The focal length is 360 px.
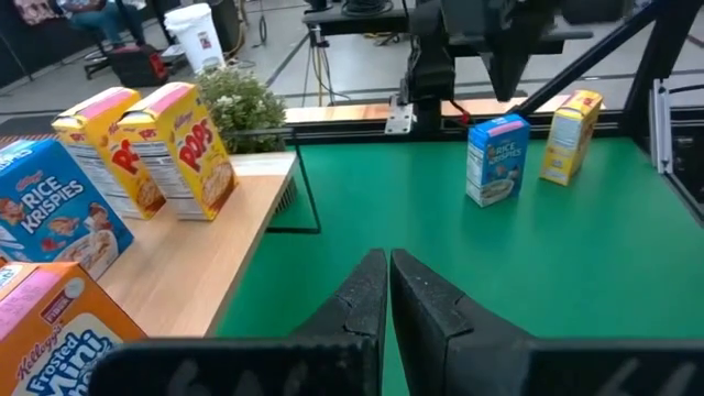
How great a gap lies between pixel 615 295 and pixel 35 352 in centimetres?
51.0

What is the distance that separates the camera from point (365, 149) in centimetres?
71.4

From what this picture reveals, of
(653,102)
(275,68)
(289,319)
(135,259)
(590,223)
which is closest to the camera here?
(135,259)

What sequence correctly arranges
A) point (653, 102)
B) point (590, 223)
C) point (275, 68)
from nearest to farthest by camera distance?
1. point (590, 223)
2. point (653, 102)
3. point (275, 68)

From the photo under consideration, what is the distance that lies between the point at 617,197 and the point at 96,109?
26.28 inches

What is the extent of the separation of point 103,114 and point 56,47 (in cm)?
551.9

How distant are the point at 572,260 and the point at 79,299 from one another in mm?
500

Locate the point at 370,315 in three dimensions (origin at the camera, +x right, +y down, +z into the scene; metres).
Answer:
(0.003, 0.021, 0.065)

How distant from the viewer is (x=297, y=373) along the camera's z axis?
0.036m

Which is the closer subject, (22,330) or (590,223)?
(22,330)

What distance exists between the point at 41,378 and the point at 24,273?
0.162 feet

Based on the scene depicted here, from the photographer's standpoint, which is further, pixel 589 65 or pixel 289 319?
pixel 589 65

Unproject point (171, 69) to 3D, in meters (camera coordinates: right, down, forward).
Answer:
(-2.023, -1.442, 3.884)

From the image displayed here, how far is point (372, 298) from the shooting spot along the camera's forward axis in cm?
7.2

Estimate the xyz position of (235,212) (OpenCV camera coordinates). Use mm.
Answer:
(-128, 13, 382)

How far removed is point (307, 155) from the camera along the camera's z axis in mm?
728

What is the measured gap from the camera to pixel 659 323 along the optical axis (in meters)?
0.375

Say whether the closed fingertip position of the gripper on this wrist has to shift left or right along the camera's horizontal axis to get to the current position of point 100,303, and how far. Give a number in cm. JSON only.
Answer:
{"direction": "left", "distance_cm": 14.7}

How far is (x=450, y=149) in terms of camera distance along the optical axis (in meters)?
0.674

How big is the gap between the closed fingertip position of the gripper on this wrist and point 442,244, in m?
0.409

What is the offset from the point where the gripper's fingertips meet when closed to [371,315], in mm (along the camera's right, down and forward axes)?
(-7, 2, -45)

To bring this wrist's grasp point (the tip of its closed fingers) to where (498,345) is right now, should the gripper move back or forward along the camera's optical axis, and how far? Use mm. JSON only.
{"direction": "back", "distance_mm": 69}

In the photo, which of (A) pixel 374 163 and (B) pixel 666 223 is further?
(A) pixel 374 163

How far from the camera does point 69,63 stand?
4.517 m

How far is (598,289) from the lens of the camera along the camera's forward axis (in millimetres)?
415

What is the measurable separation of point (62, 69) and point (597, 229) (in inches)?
227.19

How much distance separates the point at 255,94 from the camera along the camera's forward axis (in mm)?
500
